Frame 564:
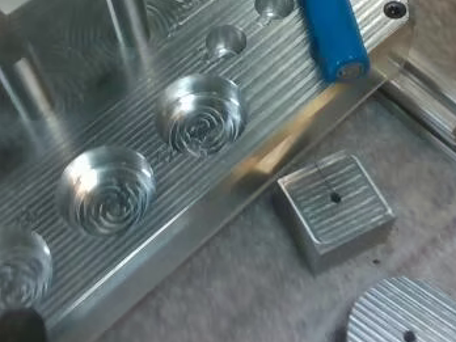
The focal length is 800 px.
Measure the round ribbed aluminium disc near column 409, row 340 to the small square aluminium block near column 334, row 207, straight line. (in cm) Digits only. 6.3
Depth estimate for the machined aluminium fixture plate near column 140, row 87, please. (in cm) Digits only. 35.3
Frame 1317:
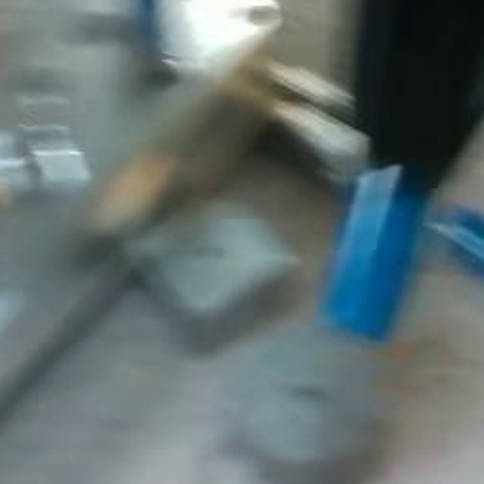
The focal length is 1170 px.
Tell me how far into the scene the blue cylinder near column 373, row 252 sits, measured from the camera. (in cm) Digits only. 24.3
